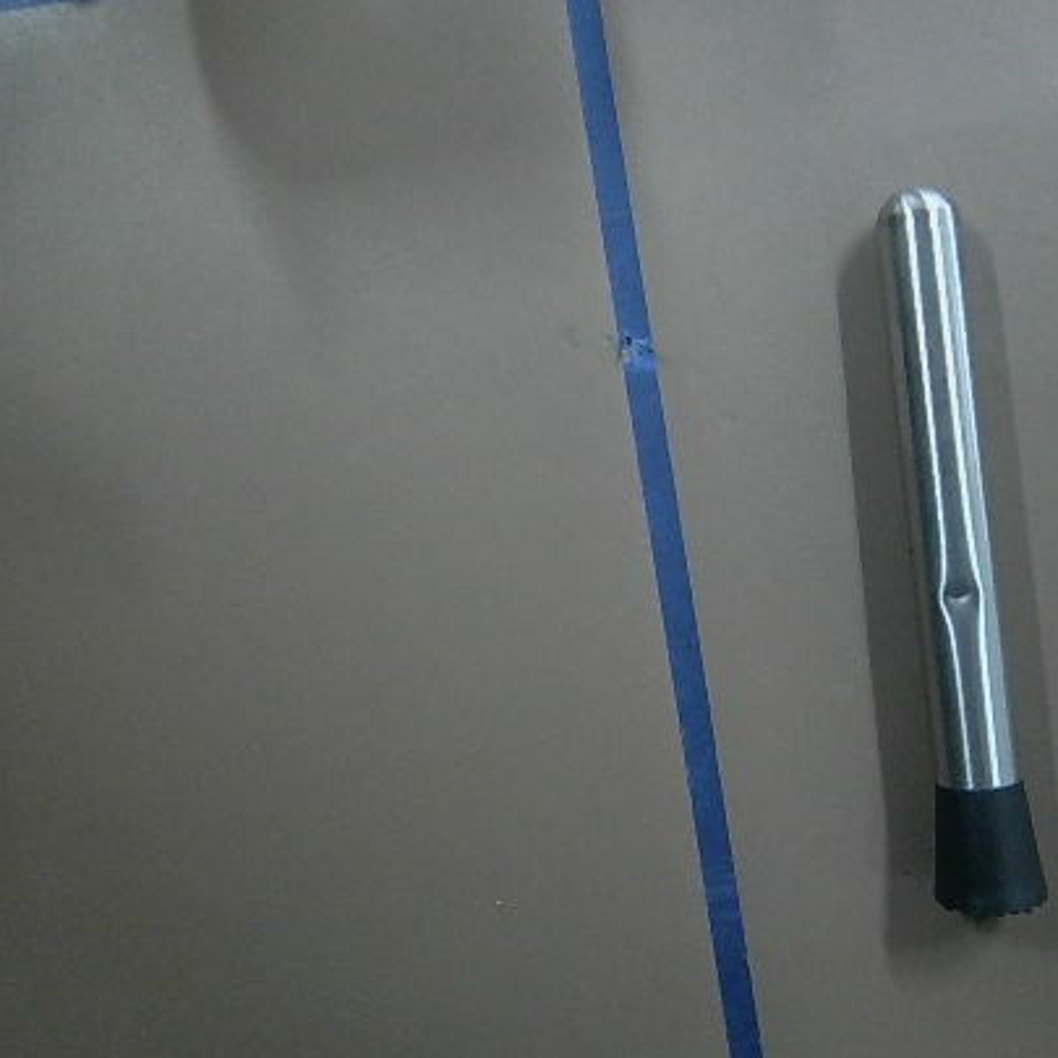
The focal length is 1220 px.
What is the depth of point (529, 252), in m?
0.364
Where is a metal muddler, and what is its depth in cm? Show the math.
Pixel: (991, 876)
Endpoints: (896, 196), (994, 916)
Apparent size = √((994 − 896)² + (916 − 196)²) = 727 px
Actual size ≈ 20.6 cm
Distance = focal length × actual size / apparent size = 1220 × 20.6 / 727 = 34.6 cm
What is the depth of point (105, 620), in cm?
36.3
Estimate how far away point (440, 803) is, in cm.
36.5
